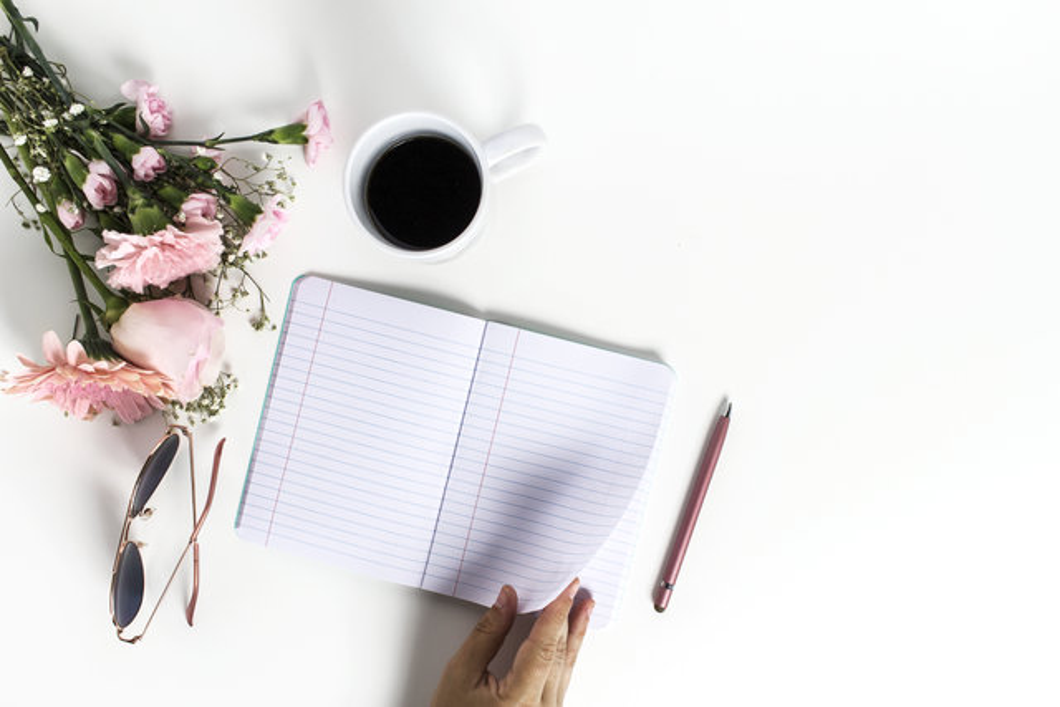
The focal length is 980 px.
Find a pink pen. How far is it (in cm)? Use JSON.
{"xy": [691, 512], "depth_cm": 63.2}
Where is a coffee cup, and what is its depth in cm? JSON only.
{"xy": [429, 181], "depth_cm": 58.7}
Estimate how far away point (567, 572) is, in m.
0.63
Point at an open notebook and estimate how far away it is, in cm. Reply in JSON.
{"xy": [451, 449], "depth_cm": 64.2}
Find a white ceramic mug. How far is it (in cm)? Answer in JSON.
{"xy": [433, 125], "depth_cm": 57.0}
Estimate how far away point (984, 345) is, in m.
0.65
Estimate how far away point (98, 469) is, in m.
0.65
